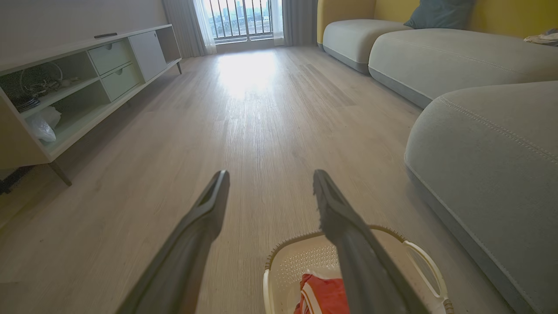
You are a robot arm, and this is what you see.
Operator: How far does the surface at <236, 35> sit from the basket located at <287, 270>, in cm? Round it. Spell it out.
Robot: Three hundred forty-eight centimetres
Operator: Order the dark cushion located at <440, 13> and the basket located at <287, 270> by distance to the camera: which is closest?
Robot: The basket
Operator: From where the camera stands, is the surface at <517, 197> or the surface at <137, 75> closer?
Robot: The surface at <517, 197>
Operator: I need the actual distance from the surface at <137, 75> to the dark cushion located at <440, 13>, not the on-screen one. I need it in cm. Round it. Spell it out.
Robot: Two hundred eleven centimetres
Operator: what depth is the surface at <441, 153> at
I need it in cm. Round it. Spell it out.
Robot: Fifty-three centimetres
Operator: How far from the camera would you say the surface at <236, 35> is, in cm? Round it. Spell it out.
Robot: Three hundred twenty-four centimetres
Operator: Which one is farther, camera-wise: the surface at <313, 61> or the surface at <322, 76>?
Robot: The surface at <313, 61>
